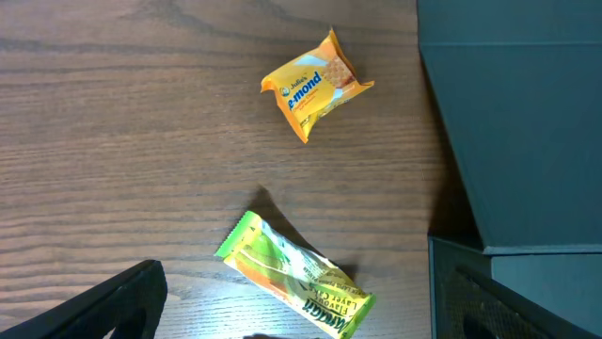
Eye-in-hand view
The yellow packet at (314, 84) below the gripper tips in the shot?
nope
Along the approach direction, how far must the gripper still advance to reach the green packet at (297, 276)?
about 10.4 cm
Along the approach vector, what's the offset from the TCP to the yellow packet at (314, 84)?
about 17.0 cm
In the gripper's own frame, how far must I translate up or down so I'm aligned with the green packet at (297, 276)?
down by 10.5 cm
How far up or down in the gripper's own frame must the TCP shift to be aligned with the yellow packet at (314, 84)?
up by 2.8 cm
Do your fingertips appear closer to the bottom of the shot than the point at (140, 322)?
nope
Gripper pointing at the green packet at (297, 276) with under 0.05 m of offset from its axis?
nope
